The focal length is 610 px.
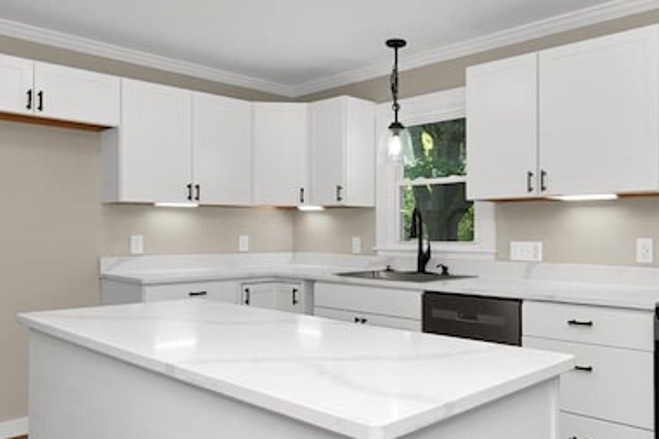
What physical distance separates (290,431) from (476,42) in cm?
316

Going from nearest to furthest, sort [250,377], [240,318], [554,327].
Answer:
[250,377]
[240,318]
[554,327]

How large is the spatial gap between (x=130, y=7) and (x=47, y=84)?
67 centimetres

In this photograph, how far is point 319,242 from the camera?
4992 mm

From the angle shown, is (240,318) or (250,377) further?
(240,318)

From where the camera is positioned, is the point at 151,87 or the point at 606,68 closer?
the point at 606,68

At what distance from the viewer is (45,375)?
7.01 feet

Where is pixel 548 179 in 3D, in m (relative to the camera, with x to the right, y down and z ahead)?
(1.12, -0.20, 3.01)

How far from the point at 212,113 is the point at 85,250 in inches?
48.1

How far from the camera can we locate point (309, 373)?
1262 millimetres

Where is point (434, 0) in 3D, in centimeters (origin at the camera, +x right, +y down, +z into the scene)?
(56, -114, 321)

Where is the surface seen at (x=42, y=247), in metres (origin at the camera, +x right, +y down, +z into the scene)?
(-1.72, 0.18, 4.02)

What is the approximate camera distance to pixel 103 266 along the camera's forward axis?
4.25m

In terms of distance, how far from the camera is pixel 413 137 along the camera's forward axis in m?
4.25

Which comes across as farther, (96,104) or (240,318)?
(96,104)

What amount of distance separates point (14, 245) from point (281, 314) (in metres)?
2.50

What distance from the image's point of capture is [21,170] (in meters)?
3.96

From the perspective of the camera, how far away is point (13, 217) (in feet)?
12.9

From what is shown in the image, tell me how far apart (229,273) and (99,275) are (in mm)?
823

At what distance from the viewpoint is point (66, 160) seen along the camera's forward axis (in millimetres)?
4136

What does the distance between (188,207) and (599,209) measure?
2920 millimetres

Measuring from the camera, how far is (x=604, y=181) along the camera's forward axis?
9.11 feet

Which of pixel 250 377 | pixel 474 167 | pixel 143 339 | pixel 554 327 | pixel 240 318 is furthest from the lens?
pixel 474 167
